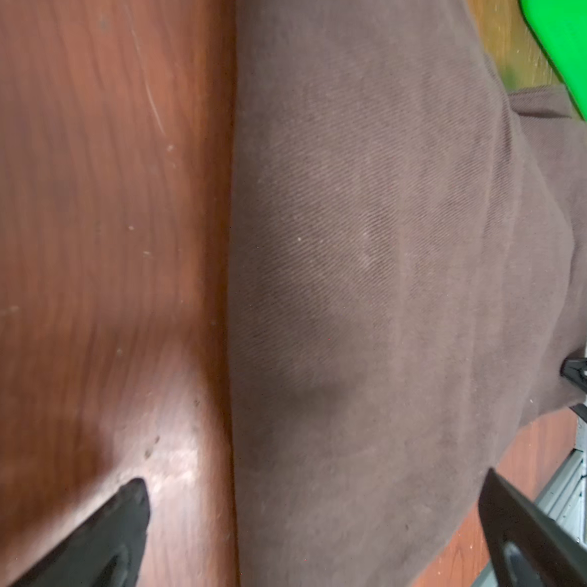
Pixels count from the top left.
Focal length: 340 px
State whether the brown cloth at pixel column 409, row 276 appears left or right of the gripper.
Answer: Right
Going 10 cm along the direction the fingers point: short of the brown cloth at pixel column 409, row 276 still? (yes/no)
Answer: No
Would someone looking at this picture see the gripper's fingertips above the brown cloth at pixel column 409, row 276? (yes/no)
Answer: No
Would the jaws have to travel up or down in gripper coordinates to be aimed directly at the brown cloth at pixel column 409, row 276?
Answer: Up
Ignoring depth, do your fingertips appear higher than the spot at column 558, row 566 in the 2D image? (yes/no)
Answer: Yes
